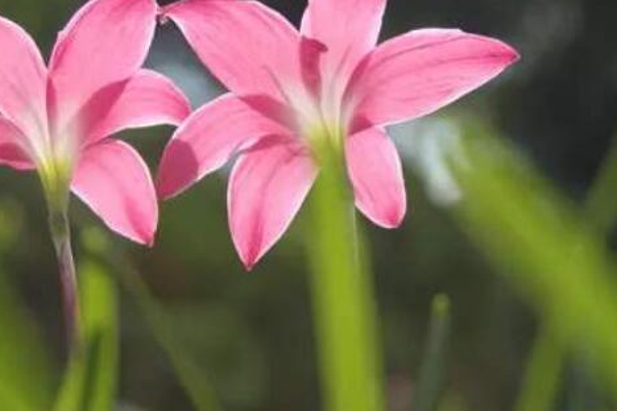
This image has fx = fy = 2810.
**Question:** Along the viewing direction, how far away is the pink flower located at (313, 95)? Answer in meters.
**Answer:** Roughly 0.541 meters from the viewpoint.

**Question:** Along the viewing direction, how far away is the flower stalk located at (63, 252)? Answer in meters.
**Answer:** Roughly 0.535 meters from the viewpoint.

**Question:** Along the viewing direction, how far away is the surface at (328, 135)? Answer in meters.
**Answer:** Roughly 0.538 meters from the viewpoint.

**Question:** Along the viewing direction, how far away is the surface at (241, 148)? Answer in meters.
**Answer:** Roughly 0.552 meters from the viewpoint.

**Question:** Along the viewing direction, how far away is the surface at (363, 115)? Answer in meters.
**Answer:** Roughly 0.545 meters from the viewpoint.

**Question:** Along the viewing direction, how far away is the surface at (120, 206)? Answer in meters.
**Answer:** Roughly 0.554 meters from the viewpoint.

